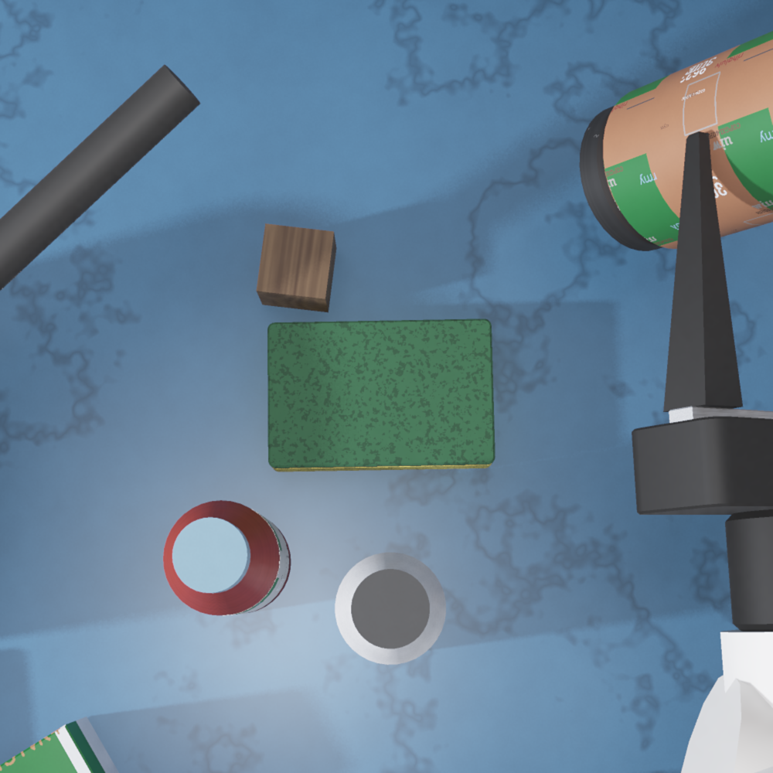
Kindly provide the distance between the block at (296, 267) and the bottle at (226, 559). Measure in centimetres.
16.4 cm
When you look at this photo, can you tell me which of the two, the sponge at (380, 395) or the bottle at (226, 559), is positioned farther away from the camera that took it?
the sponge
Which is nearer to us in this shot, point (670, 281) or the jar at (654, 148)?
the jar at (654, 148)
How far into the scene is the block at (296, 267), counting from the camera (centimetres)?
68.3 cm
